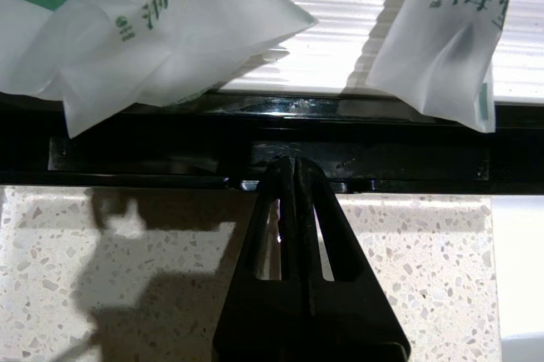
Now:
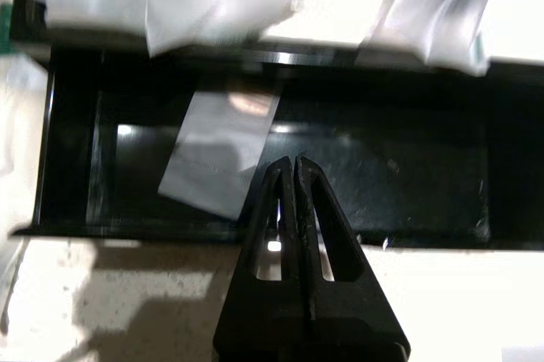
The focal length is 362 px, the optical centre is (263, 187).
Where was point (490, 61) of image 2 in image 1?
[496, 105]
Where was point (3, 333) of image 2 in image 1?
out of view
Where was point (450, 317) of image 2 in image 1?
out of view
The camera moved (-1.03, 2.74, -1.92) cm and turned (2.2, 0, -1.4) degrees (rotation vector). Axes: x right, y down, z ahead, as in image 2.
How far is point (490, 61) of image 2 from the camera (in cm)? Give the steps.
Match in image 1: (496, 105)
Lens distortion: small
Without the rotation = (496, 105) rotated by (-2.2, 0, 1.4) degrees = (496, 125)
Shift in y = 125 - 61 = 64 px
Pixels from centre = 125 - 187 = -62 px
Depth = (focal length · move down - pixels from centre · move ahead) / shift = (362 · 2.74 - (-62) · (-1.92)) / 64 = (991.88 - 119.04) / 64 = 872.84 / 64 = 13.6 cm
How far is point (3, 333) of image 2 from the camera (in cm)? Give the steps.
Match in image 1: out of view, so can't triangulate
Depth by eye ≈ 16.7 cm
